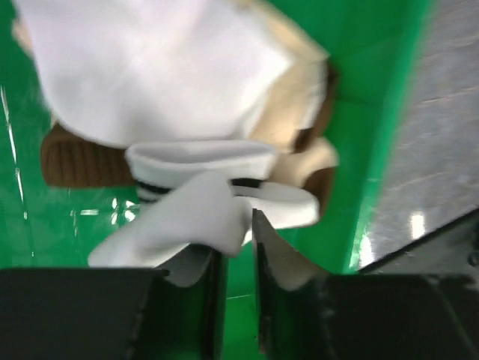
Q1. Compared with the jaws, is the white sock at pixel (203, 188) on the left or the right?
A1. Aligning the TCP with the white sock at pixel (203, 188) requires a shift to the left.

